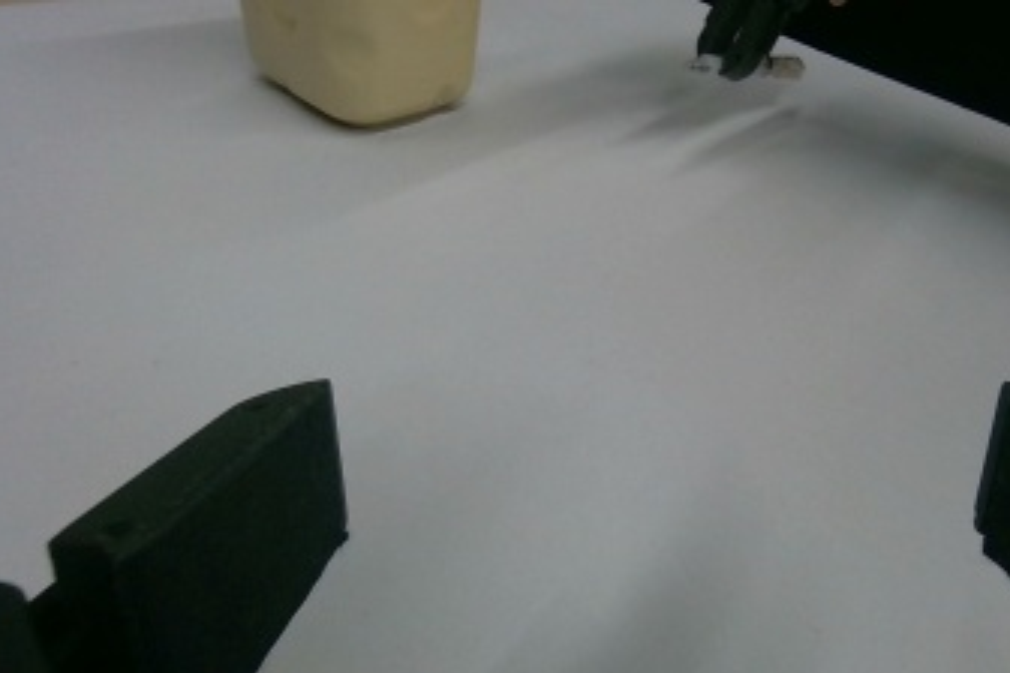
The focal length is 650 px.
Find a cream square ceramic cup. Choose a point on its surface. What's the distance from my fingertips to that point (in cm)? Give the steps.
Where the fingertips would meet: pixel (660, 398), depth ≈ 11.2 cm
Cream square ceramic cup: pixel (368, 55), depth ≈ 26.0 cm
Forward = object depth - fingertip depth = 26.0 - 11.2 = 14.8 cm
Right of the fingertips ≈ -10.3 cm
Down from the fingertips ≈ -12.9 cm
Total distance = √(forward² + right² + down²) = √(14.8² + (-10.3)² + (-12.9)²) = 22.2 cm
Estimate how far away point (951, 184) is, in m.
0.395
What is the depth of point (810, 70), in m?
0.501
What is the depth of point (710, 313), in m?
0.247
